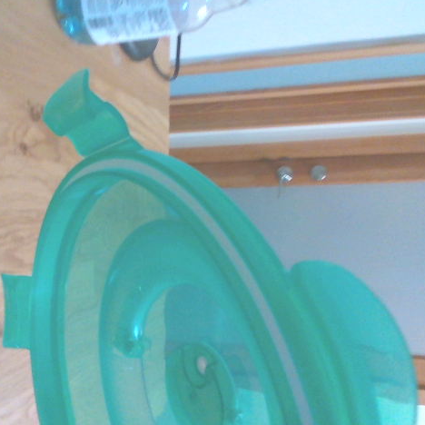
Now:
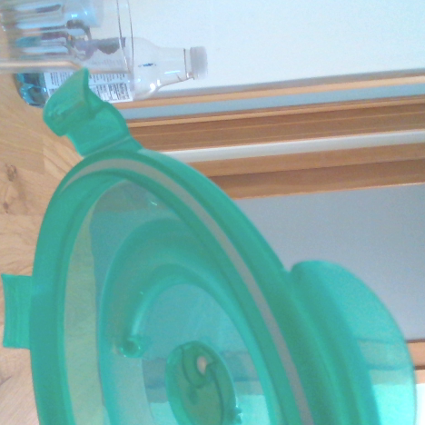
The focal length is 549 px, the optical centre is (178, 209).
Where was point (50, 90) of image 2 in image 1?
[88, 21]
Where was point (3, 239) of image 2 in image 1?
[15, 181]
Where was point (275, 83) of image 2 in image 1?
[406, 34]
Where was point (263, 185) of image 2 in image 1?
[407, 165]
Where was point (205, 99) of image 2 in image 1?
[322, 56]
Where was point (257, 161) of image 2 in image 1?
[401, 136]
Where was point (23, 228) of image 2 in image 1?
[50, 175]
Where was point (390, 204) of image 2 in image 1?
out of view
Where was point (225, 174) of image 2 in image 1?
[363, 151]
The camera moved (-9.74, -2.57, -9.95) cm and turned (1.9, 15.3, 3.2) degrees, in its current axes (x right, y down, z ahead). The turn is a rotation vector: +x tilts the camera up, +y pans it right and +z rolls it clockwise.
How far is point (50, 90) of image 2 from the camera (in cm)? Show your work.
Same point in image 1: (88, 21)
Lens distortion: small
Without the rotation = (88, 21) rotated by (-1.9, -15.3, -3.2) degrees = (-83, 36)
Shift in x = -83 - 50 = -133 px
Pixels from centre = -83 - 178 = -261 px
Depth = (focal length × move right - pixels from centre × move ahead) / shift = (549 × (-9.74) - (-261) × (-9.95)) / (-133) = (-5347.26 - 2596.95) / (-133) = -7944.21 / (-133) = 59.7 cm
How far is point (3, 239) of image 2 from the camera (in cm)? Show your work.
Same point in image 1: (15, 181)
Lens distortion: small
Without the rotation = (15, 181) rotated by (-1.9, -15.3, -3.2) degrees = (-164, 212)
Shift in x = -164 - 3 = -167 px
Pixels from centre = -164 - 178 = -342 px
Depth = (focal length × move right - pixels from centre × move ahead) / shift = (549 × (-9.74) - (-342) × (-9.95)) / (-167) = (-5347.26 - 3402.9) / (-167) = -8750.16 / (-167) = 52.4 cm
